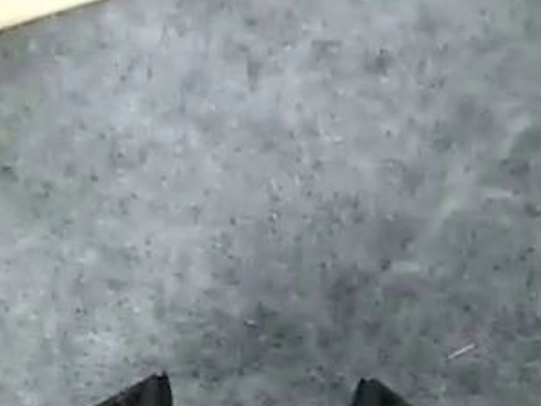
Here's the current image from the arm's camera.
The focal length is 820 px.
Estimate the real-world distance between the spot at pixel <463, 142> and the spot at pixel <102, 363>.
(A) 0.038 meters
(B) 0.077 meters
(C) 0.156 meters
(B) 0.077 meters
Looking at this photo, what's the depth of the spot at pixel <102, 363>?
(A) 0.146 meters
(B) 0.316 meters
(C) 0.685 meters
(A) 0.146 meters
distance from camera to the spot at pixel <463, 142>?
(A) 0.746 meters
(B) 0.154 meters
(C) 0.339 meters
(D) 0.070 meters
(B) 0.154 meters
